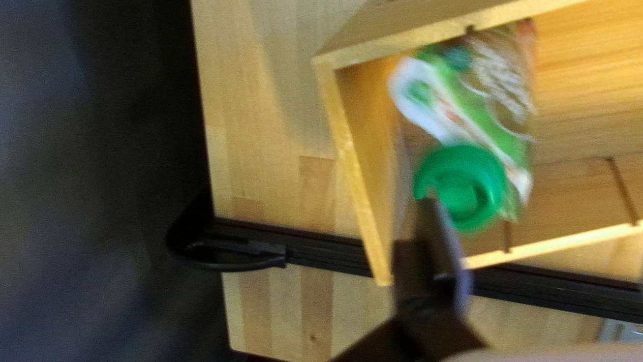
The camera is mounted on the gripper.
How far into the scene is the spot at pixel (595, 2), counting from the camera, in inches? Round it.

Seen from the camera, the spot at pixel (595, 2) lies at a depth of 11in.

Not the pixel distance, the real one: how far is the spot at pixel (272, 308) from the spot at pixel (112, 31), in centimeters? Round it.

The distance from the spot at pixel (272, 308) to the spot at pixel (112, 31) is 30cm.

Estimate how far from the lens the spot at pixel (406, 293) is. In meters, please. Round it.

The spot at pixel (406, 293) has a depth from the camera of 0.12m.

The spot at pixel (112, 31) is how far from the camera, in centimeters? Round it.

Along the camera's viewing axis, the spot at pixel (112, 31) is 51cm out.

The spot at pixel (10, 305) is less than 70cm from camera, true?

yes

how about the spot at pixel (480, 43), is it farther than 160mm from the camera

yes

